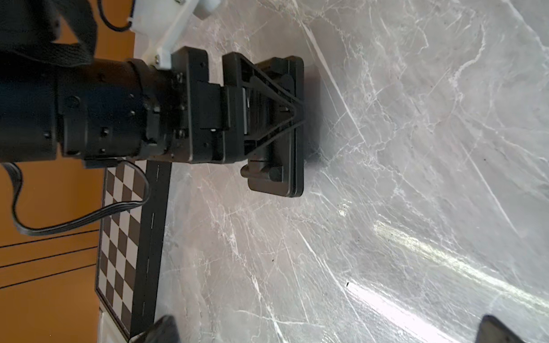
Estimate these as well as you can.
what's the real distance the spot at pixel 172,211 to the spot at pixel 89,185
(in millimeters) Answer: 254 mm.
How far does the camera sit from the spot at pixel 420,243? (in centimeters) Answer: 22.4 cm.
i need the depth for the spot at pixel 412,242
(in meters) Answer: 0.228 m.
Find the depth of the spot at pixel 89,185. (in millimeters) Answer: 665 mm.
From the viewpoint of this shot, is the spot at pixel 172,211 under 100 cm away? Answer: Yes.
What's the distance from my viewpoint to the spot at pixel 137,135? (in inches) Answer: 8.0 in.
